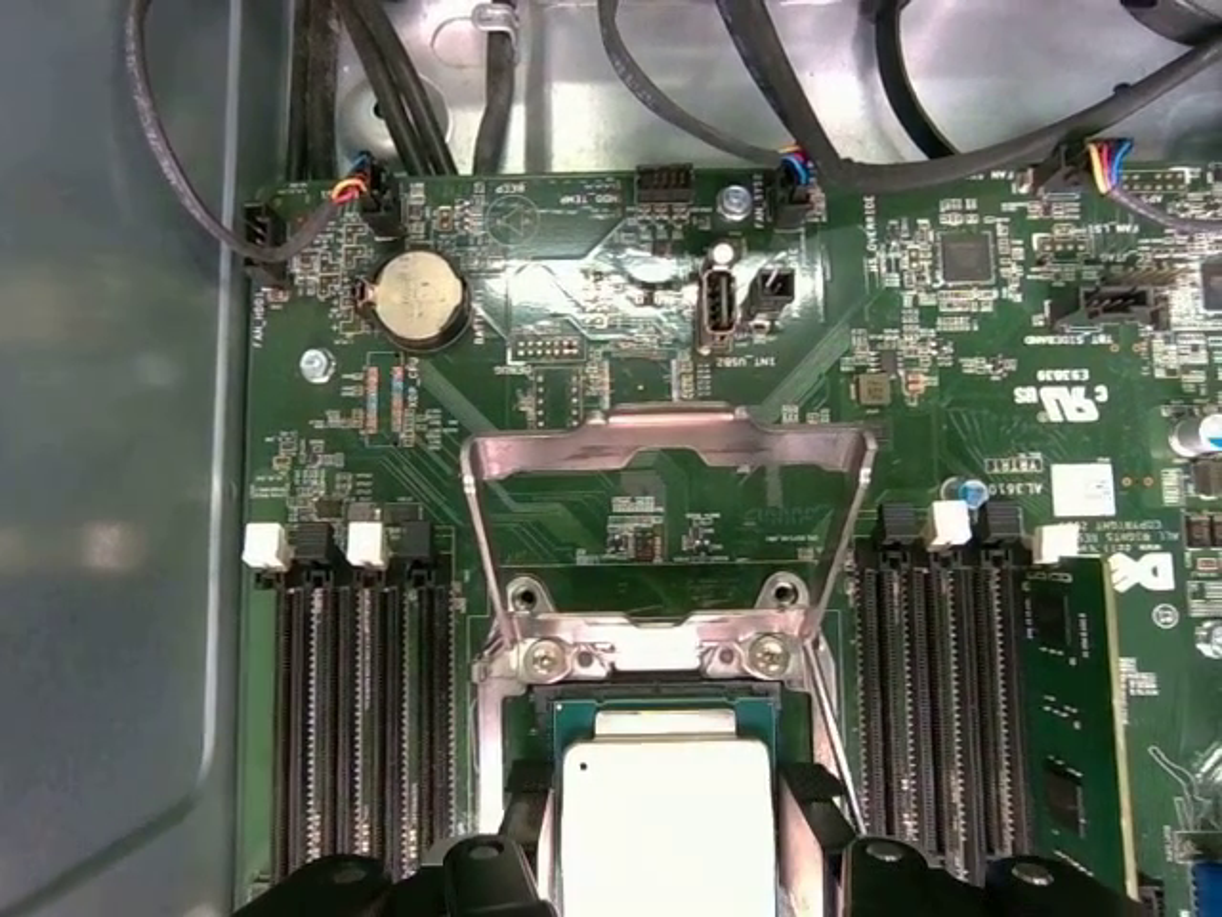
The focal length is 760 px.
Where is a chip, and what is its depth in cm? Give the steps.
Location: (965, 249)
Edges: (942, 256), (991, 256)
Span in the image = 991 - 942 = 49 px
Physical span ≈ 1.1 cm
Distance from the camera = focal length * physical span / span in the image = 760 * 1.1 / 49 = 17.1 cm
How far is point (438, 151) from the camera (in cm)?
18.6
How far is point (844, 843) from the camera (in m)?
0.114
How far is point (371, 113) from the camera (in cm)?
19.1
